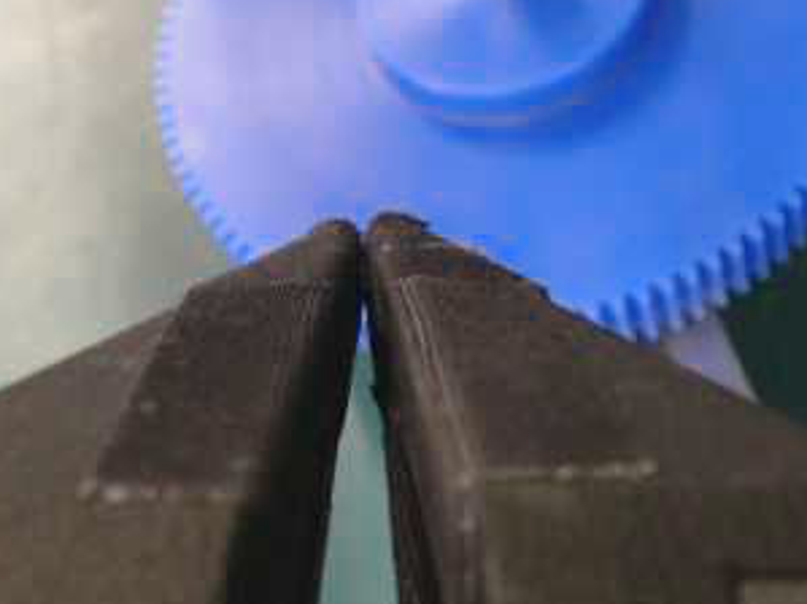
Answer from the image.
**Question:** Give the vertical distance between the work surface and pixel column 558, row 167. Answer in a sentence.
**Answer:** It's 5.1 cm up.

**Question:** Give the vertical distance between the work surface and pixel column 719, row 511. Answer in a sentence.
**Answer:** It's 25.8 cm up.

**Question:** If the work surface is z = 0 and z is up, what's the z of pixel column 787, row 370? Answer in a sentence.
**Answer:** It's 0.0 cm up.

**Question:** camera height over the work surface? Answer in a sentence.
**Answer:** It's 32.2 cm up.

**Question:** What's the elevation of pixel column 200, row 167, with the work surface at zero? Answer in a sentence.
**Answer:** Its height is 5.3 cm.

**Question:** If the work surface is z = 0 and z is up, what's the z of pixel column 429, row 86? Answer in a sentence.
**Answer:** Its height is 6.1 cm.

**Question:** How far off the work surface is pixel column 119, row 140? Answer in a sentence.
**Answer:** Its height is 0.0 cm.

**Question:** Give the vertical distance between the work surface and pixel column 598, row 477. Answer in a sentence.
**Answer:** It's 25.7 cm up.

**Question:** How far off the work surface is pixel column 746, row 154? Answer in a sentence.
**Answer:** Its height is 5.1 cm.

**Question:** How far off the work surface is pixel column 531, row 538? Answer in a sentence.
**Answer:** Its height is 26.0 cm.

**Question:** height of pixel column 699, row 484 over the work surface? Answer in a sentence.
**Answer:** Its height is 25.7 cm.

